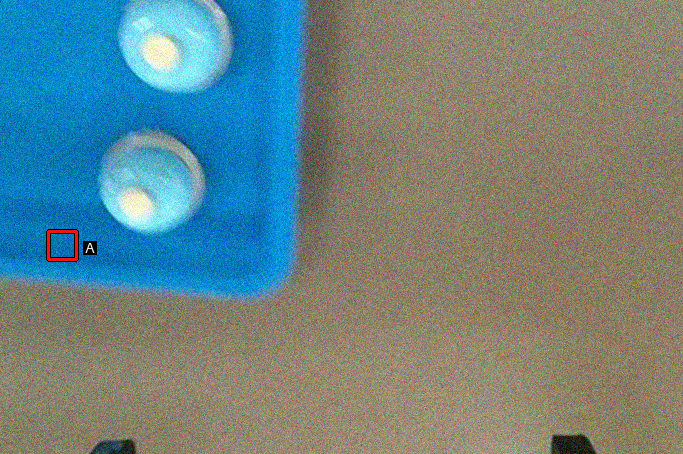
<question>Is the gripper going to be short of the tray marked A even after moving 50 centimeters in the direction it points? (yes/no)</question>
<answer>No</answer>
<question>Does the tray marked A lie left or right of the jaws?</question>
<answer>left</answer>
